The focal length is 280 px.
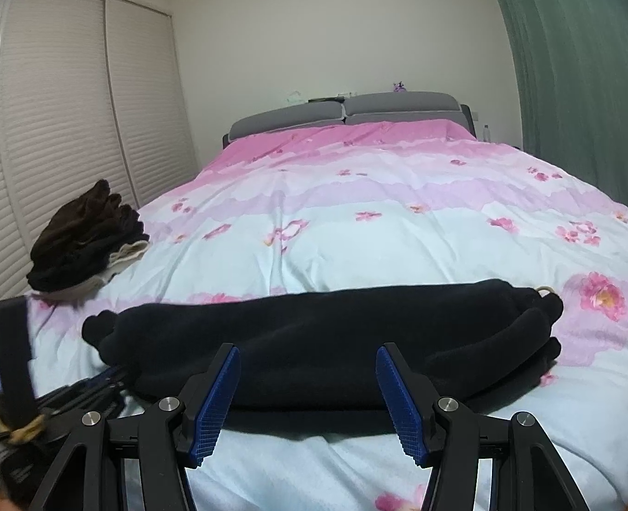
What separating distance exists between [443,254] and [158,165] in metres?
2.178

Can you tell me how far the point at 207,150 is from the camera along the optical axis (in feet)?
7.854

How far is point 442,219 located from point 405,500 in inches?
18.30

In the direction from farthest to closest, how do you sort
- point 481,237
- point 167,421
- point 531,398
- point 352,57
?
point 352,57 → point 481,237 → point 531,398 → point 167,421

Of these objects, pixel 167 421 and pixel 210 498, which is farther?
pixel 210 498

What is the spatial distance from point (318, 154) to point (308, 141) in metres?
0.389

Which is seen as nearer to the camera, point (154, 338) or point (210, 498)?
point (210, 498)

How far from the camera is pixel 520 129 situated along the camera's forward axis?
5.991 feet

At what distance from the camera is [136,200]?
5.472 ft

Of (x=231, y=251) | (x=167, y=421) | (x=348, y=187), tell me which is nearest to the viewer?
(x=167, y=421)

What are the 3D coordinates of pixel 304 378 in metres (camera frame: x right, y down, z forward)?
(-0.007, 0.092, 0.200)

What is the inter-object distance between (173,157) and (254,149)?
1002mm

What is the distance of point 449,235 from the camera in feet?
1.401

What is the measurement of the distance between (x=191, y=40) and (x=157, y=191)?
1535mm

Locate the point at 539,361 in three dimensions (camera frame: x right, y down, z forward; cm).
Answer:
(19.6, 8.7, 17.5)

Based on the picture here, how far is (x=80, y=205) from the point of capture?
0.506m

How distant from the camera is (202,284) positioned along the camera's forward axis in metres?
0.424

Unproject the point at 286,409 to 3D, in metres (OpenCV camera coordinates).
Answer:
(-0.021, 0.116, 0.192)

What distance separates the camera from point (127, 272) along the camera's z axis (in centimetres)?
53.3

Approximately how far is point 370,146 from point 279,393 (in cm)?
130.1

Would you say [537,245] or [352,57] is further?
[352,57]

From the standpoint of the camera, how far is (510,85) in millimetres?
1656

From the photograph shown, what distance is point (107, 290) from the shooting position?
0.481 m
